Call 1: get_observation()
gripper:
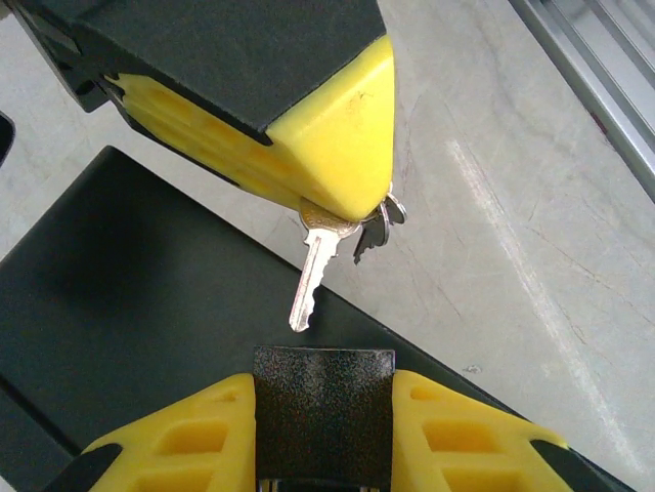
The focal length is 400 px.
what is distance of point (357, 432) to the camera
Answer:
8.2 cm
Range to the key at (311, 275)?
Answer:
9.6 cm
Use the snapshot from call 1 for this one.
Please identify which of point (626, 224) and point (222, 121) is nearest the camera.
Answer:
Point (222, 121)
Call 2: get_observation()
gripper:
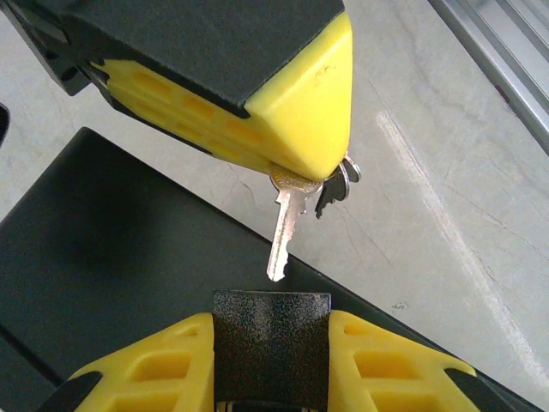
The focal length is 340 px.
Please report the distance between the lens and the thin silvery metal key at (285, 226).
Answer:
9.1 cm
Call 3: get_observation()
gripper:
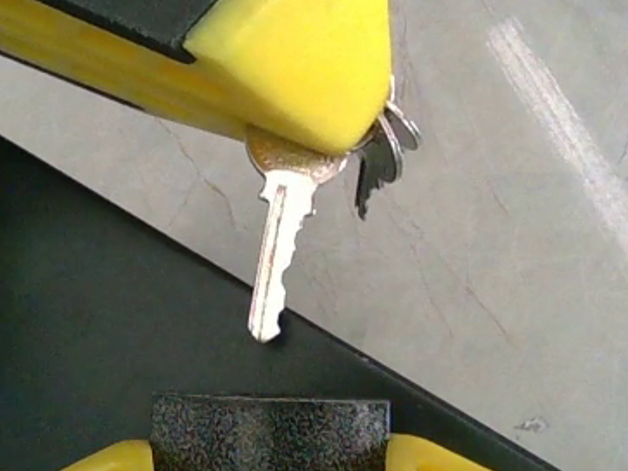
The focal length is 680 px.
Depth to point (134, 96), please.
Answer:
10.9 cm
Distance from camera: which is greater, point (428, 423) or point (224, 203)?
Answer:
Point (224, 203)
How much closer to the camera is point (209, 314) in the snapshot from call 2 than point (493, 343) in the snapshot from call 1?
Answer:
17.4 cm
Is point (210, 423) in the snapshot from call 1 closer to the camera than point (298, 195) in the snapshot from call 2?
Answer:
Yes
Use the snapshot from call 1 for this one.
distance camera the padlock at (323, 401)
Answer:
8.4 cm
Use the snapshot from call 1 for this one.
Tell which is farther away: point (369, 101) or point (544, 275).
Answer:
Point (544, 275)
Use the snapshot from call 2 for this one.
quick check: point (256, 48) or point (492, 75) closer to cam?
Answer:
Point (256, 48)
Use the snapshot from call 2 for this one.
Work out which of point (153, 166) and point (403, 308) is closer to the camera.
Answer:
Point (403, 308)
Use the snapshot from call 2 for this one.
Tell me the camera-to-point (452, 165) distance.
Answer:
28.1 cm
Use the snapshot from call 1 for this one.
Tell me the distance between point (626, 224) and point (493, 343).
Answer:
12.6 cm
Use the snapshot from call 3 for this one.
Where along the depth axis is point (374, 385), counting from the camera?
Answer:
10.2 cm
